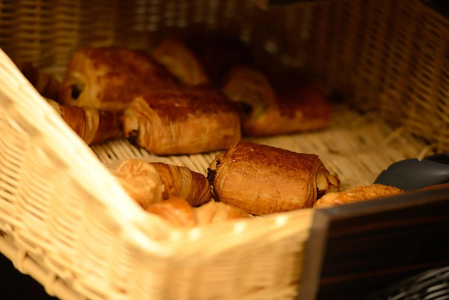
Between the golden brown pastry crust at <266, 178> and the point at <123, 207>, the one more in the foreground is the point at <123, 207>.
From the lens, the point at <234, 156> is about 65.7 cm away.
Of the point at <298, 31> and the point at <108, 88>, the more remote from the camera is the point at <298, 31>.
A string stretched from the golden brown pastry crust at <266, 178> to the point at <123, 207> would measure 17.1 cm.
